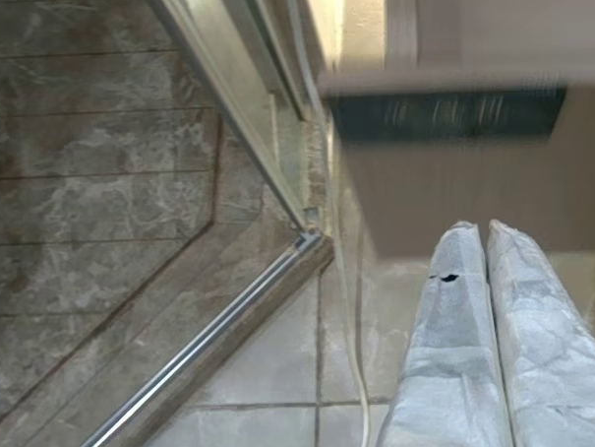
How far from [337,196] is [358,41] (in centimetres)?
19.4

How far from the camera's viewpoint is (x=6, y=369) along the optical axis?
64.5 centimetres

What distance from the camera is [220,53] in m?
0.41

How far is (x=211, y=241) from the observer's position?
2.154ft

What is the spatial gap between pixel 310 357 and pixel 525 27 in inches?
13.93

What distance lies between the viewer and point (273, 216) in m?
0.64

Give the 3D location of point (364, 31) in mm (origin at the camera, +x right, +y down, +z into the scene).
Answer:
(77, -214, 733)

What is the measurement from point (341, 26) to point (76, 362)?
44.3 centimetres

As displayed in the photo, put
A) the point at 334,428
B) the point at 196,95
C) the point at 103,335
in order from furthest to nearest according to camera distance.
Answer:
the point at 196,95 > the point at 103,335 > the point at 334,428

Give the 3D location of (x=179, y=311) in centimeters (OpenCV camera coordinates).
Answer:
(-10.8, 8.4, 63.1)

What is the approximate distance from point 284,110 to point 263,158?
0.476ft

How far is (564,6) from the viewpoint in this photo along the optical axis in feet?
1.42

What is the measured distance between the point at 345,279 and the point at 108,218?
24.2 cm

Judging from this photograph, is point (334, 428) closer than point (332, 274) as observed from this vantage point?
Yes

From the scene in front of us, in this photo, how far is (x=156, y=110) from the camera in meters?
0.72

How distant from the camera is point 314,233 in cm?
62.1

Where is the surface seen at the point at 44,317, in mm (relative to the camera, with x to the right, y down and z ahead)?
(-234, 91, 657)

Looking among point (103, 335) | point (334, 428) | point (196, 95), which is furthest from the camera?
point (196, 95)

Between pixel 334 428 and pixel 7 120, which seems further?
pixel 7 120

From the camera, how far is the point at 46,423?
61.6 centimetres

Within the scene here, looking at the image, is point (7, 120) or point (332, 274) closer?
point (332, 274)

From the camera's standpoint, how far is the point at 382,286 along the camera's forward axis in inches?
24.80

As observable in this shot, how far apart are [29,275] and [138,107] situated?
20.1 cm
